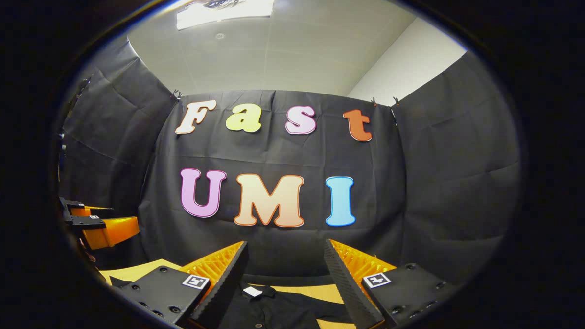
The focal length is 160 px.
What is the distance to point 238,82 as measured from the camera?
2.34 metres

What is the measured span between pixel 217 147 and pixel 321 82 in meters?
2.42

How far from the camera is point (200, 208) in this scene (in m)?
0.75

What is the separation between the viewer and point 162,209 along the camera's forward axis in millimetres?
713

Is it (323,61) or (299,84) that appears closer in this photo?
(323,61)

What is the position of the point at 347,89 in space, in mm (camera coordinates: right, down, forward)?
(1069, -1655, 2693)

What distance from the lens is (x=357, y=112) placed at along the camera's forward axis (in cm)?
111.0

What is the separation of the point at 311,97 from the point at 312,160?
60.5 centimetres

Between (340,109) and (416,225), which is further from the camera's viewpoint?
(340,109)

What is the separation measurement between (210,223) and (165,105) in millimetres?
1163

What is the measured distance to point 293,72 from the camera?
2261mm

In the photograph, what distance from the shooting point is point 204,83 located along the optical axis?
7.143ft

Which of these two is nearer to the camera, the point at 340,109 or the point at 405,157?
the point at 405,157

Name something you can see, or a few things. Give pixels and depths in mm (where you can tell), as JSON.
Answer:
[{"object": "neck label", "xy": [252, 292]}, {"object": "lit panel", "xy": [226, 6]}, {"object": "shirt", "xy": [268, 319]}, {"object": "table", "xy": [312, 292], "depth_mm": 464}]

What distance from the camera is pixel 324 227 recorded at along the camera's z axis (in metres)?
0.76

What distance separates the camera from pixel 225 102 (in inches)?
41.86

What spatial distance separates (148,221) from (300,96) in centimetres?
148.1

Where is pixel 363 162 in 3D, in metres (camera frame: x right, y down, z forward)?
(0.439, -0.026, 0.928)
